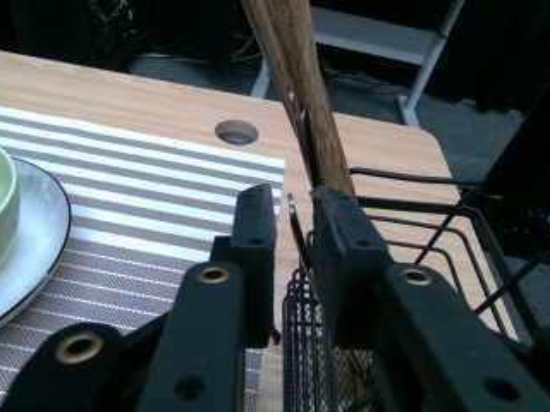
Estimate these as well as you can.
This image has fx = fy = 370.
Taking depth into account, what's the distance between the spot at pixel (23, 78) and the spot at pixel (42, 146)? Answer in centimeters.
~14.2 centimetres
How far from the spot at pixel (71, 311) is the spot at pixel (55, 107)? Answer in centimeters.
~26.1 centimetres
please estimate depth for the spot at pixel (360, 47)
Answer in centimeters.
~171.6 centimetres
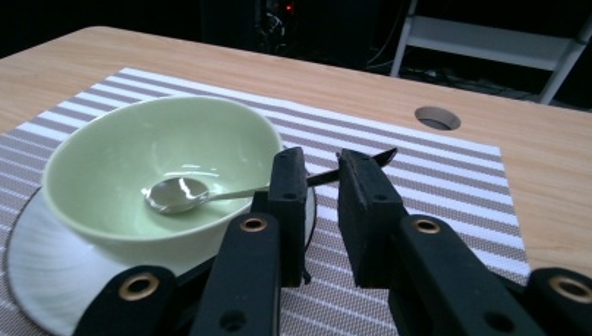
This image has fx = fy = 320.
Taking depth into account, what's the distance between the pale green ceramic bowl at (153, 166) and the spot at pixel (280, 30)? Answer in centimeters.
~168.1 centimetres
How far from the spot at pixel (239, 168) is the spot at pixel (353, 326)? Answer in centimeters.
~12.1 centimetres
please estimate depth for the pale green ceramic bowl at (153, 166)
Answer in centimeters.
~22.3 centimetres
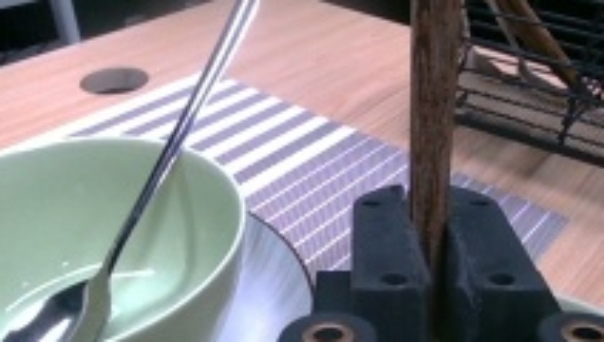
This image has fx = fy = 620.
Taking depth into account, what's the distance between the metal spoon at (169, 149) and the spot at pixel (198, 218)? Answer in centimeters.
~3.0 centimetres
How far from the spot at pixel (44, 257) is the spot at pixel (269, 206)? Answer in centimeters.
~12.3 centimetres
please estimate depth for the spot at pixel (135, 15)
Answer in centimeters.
~234.9 centimetres
